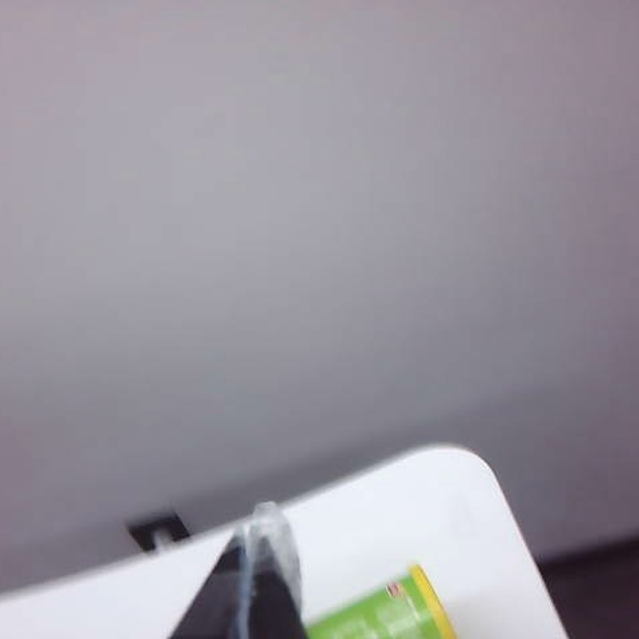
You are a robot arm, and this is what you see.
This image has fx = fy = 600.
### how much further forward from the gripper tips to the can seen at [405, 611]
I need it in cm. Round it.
14

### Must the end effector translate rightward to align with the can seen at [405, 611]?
Yes.

